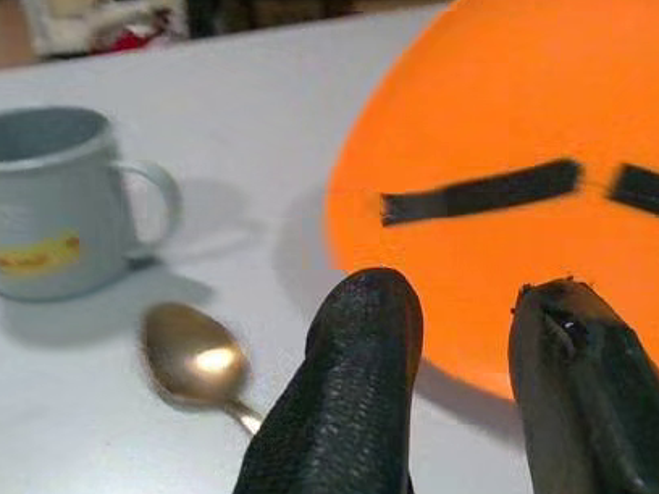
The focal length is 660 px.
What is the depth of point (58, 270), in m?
0.324
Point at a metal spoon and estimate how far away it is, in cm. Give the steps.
Pixel: (196, 357)
Endpoints: (187, 405), (220, 324)
Apparent size = sqrt((220 - 187)**2 + (405 - 324)**2) = 87 px
Actual size ~ 3.9 cm
Depth = focal length * actual size / apparent size = 660 * 3.9 / 87 = 29.6 cm
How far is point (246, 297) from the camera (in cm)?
34.4
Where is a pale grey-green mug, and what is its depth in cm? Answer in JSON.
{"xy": [34, 175], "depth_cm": 29.3}
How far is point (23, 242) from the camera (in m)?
0.308
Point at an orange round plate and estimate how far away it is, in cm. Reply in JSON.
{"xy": [651, 16], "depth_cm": 29.0}
